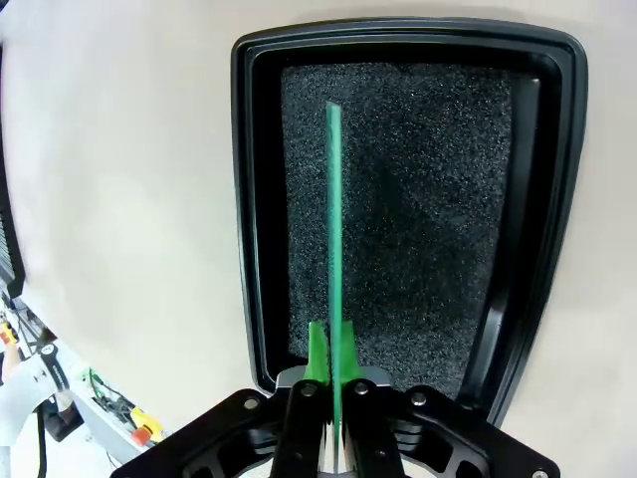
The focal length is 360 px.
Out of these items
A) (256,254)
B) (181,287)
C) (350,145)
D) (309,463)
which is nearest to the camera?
(309,463)

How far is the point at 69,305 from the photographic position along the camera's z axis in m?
0.408

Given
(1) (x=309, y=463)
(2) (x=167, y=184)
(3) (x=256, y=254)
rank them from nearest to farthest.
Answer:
(1) (x=309, y=463), (3) (x=256, y=254), (2) (x=167, y=184)

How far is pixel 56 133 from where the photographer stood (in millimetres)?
292

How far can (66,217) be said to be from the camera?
32.8 centimetres

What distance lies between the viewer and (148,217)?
0.248 m

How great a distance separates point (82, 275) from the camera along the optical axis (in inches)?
13.75

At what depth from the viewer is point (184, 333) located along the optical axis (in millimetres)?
274

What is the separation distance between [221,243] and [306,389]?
135 mm

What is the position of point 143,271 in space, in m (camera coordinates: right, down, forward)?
(-0.147, 0.021, 0.275)

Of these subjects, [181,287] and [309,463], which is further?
[181,287]

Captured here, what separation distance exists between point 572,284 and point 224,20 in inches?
8.65

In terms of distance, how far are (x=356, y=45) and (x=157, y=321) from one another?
0.890 ft

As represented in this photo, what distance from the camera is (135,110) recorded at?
22.0 cm

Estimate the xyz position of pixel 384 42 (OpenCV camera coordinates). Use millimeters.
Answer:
(23, -73, 113)

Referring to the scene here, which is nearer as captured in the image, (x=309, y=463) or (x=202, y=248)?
(x=309, y=463)

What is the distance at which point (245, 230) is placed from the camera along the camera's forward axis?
0.169 metres

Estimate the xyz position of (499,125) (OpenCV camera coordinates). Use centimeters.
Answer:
(6.7, -4.5, 11.7)

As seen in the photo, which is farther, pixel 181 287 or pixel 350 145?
pixel 181 287

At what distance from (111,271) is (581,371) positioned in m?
0.372

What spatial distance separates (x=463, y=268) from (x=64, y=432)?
2869mm

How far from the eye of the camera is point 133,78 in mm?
212

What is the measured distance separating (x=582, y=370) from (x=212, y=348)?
248mm
